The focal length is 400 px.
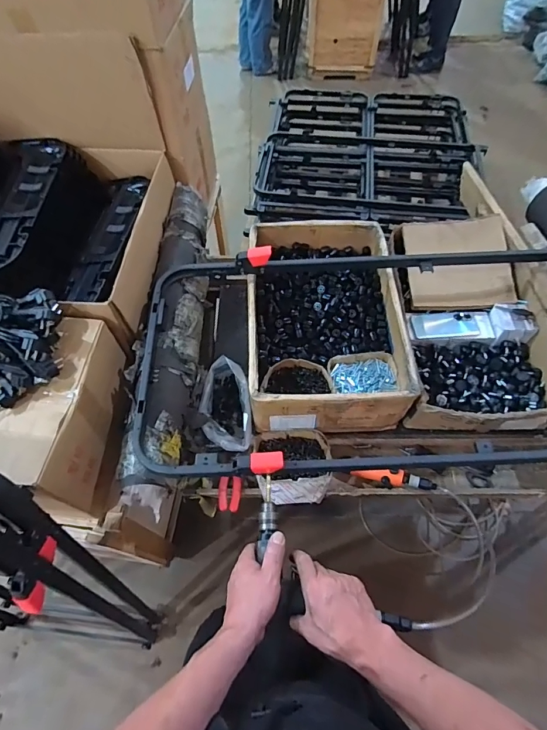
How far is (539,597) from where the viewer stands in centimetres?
135.3

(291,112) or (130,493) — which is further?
(291,112)

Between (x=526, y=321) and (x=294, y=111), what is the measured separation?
6.805 ft

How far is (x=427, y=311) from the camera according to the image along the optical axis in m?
1.036

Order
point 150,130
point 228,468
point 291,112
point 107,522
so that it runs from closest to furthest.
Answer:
point 228,468
point 107,522
point 150,130
point 291,112

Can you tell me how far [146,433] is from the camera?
75.4 cm

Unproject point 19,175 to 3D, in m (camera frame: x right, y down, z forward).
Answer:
(-0.656, -0.488, 1.021)

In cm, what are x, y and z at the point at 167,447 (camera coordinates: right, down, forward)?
(-20.5, 16.0, 76.4)

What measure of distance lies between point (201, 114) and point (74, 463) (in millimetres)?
1091

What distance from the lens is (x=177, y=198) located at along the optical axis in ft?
3.641

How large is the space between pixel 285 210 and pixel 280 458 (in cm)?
152.0

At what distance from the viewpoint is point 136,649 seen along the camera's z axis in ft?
4.207

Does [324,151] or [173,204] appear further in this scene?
[324,151]

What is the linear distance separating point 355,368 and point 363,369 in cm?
2.1

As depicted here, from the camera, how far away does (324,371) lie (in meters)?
0.944

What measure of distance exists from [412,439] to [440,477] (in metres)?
0.107

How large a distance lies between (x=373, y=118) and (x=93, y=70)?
181.2 centimetres

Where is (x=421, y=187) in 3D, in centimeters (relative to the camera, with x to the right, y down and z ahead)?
(86.9, -103.6, 231.7)

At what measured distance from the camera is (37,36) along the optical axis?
2.920ft

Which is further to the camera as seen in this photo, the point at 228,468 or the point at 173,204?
the point at 173,204

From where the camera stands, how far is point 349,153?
7.095 ft

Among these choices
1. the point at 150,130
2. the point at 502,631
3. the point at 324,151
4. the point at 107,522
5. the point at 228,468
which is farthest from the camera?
the point at 324,151

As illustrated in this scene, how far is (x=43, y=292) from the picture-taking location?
76.7 cm
